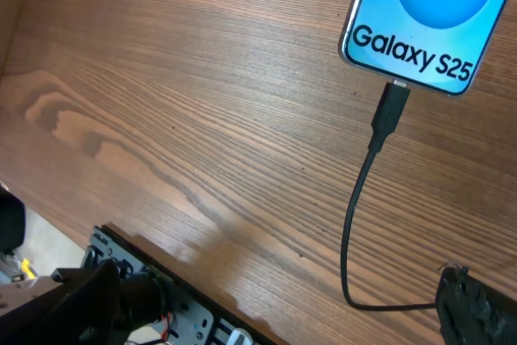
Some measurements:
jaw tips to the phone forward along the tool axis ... 0.086 meters
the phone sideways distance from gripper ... right by 0.062 meters
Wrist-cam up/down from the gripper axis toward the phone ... up
